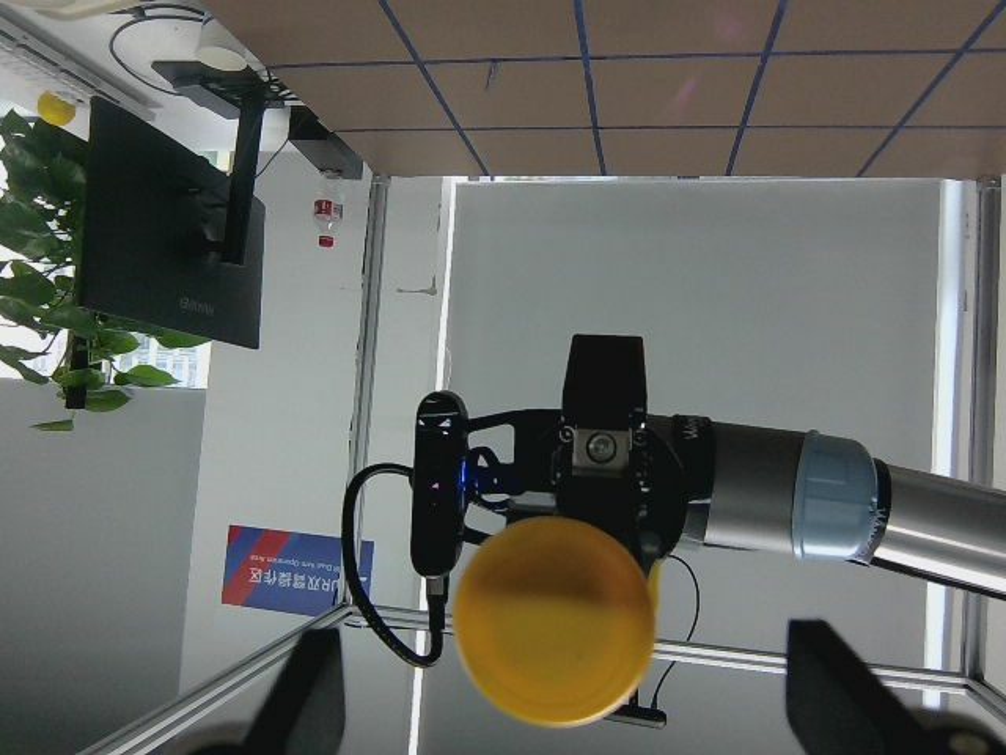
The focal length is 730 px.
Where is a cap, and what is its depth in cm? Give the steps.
Position in the image: (552, 623)
Endpoints: (453, 622), (653, 622)
Span in the image = 653 - 453 = 200 px
Real span: about 4.4 cm
Depth = focal length * real span / span in the image = 730 * 4.4 / 200 = 16.1 cm
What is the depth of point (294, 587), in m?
2.67
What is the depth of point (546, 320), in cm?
260.2
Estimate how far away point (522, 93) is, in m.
1.12
